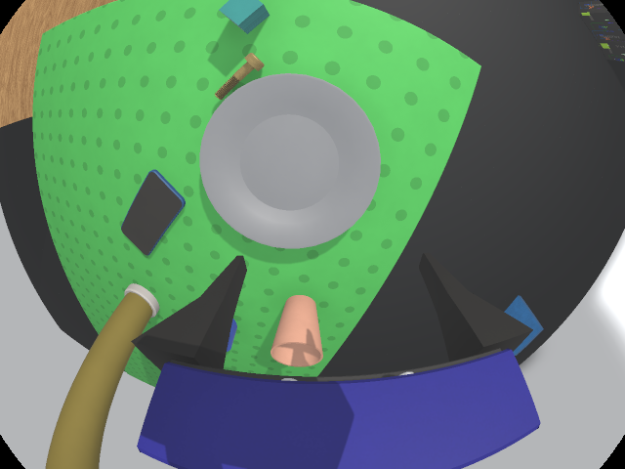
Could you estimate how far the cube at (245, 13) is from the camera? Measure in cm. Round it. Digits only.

15

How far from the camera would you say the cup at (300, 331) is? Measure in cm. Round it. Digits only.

30

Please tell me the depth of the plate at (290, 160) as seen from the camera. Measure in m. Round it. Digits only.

0.26

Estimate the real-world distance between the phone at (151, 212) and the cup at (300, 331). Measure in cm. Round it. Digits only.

28

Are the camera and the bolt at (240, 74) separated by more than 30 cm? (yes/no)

No.

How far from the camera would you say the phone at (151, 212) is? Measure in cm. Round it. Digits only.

29

